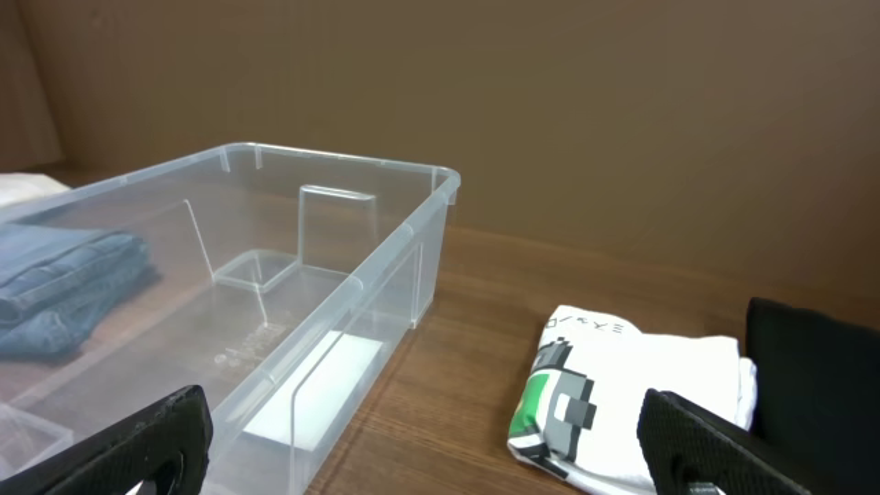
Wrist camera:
Input: In this image, is the denim seen at (72, 272) less than 20 cm from the tips of the fingers? Reply YES or NO.
Output: NO
